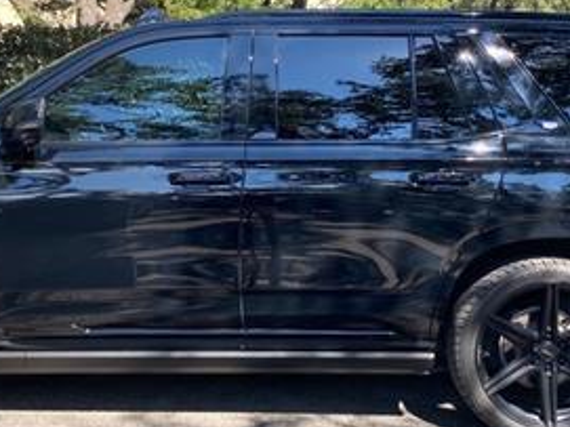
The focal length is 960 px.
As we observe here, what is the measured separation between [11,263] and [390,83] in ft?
6.12

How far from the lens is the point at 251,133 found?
4241mm

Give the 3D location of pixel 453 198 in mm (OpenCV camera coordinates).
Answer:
(727, -66, 4224)

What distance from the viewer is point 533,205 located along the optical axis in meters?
4.23

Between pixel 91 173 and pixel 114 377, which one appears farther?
pixel 114 377

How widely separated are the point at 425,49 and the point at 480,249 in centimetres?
94

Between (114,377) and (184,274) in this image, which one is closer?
(184,274)

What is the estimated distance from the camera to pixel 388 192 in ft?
13.8

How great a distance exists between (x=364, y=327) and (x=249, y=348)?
1.71 feet

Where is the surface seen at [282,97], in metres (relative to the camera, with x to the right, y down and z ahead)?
(-0.01, -0.52, 4.30)

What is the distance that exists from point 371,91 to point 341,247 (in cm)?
72

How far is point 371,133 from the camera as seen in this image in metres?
4.28

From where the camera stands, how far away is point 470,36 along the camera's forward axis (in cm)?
442

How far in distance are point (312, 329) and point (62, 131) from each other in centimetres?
142

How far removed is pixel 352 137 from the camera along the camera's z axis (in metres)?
4.26

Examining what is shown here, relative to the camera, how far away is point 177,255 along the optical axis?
417 centimetres

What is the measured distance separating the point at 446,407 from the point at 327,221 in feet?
4.13

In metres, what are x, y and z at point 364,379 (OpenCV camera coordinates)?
(0.42, 0.88, 5.17)

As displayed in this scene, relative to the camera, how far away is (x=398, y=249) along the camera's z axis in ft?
13.9

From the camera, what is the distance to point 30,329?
13.9 ft

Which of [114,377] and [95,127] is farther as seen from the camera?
[114,377]
